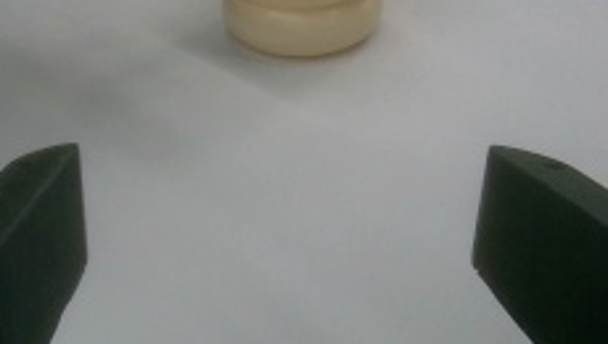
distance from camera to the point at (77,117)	301 mm.
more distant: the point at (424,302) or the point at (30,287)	The point at (424,302).
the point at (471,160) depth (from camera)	280 mm.
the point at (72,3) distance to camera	407 mm.
